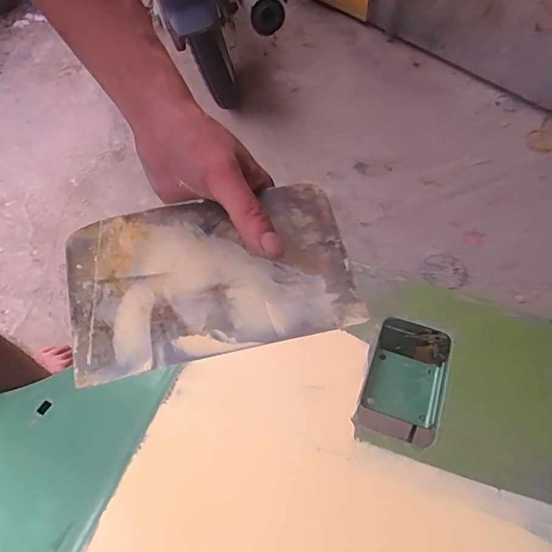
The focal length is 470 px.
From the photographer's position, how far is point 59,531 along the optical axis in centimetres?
45.2

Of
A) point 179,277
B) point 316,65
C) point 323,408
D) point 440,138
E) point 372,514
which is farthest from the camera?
point 316,65

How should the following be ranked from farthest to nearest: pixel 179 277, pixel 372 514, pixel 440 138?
1. pixel 440 138
2. pixel 372 514
3. pixel 179 277

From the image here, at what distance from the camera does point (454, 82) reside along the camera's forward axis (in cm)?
138.7

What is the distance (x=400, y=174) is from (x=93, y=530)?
105.9 centimetres

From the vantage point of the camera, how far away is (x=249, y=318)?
0.907ft

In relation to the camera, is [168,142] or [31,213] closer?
[168,142]

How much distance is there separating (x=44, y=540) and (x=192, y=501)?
0.465 ft

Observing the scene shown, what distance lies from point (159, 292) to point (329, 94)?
4.135 feet

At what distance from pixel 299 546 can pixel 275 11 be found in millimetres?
1115

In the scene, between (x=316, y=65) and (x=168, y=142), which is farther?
(x=316, y=65)

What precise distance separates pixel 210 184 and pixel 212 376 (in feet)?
0.983

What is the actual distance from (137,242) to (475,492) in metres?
0.403

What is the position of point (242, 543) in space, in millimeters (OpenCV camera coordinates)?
(-32, 255, 449)

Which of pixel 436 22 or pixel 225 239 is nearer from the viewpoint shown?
pixel 225 239

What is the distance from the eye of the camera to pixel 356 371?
0.538 meters

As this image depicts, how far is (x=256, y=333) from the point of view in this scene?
273mm

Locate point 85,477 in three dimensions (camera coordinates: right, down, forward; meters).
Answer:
(-0.194, 0.205, 0.480)

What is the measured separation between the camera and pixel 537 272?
998 millimetres

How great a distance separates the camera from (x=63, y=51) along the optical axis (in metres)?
1.518

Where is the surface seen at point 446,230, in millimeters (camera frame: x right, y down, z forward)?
(387, -104, 1071)

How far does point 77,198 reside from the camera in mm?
1133

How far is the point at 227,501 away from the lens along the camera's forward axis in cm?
47.0
